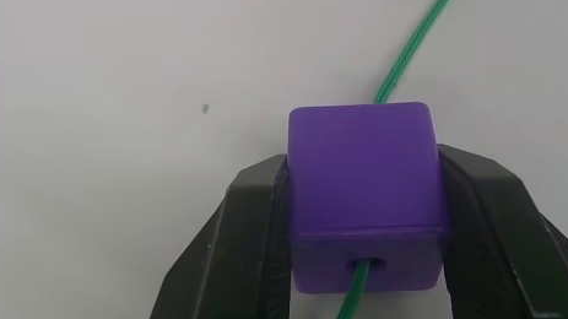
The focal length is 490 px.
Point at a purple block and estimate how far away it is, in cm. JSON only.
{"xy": [369, 200], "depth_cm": 8.4}
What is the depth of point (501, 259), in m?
0.062
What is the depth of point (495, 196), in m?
0.072
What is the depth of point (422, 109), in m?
0.094
